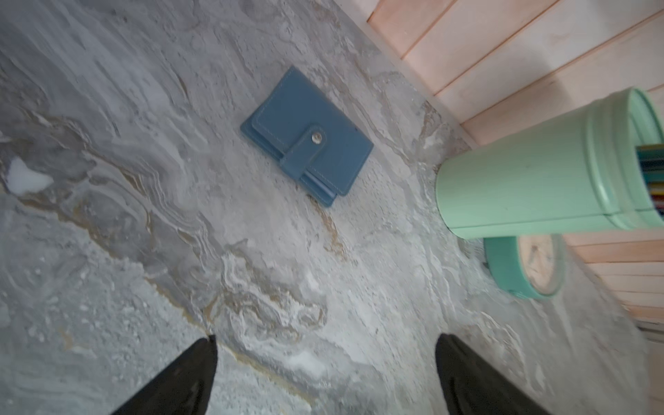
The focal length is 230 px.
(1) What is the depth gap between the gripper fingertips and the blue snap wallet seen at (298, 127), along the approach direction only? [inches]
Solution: 6.0in along the approach axis.
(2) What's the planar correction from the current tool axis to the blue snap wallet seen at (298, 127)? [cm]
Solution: It's 2.4cm to the left and 5.8cm up in the gripper's frame.
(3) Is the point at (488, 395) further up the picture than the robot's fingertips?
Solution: No.
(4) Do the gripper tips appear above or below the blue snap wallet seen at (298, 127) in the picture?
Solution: In the picture, the gripper tips are below the blue snap wallet seen at (298, 127).
